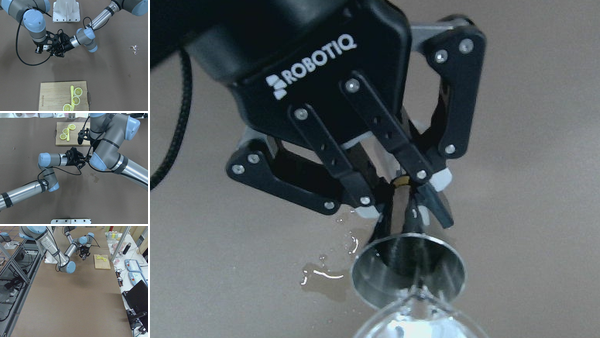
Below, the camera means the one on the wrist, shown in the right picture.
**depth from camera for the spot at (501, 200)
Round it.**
The depth is 31 cm.

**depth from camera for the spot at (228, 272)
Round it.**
The depth is 36 cm.

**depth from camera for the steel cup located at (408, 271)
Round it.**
The depth is 14 cm.

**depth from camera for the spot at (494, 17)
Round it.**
The depth is 28 cm.

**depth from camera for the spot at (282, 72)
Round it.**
The depth is 12 cm.

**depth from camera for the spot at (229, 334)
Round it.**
The depth is 37 cm.

